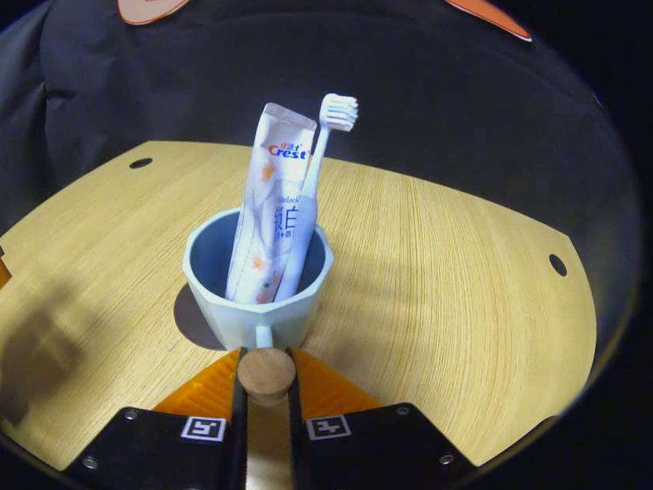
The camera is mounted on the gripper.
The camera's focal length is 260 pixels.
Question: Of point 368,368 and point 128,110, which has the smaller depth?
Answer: point 368,368

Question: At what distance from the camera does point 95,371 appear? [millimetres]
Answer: 127

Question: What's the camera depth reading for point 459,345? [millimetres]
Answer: 209

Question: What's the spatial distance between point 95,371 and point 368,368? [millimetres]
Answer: 236

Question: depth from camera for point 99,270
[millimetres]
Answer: 217

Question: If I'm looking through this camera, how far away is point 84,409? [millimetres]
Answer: 93

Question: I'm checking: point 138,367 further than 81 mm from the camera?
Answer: yes

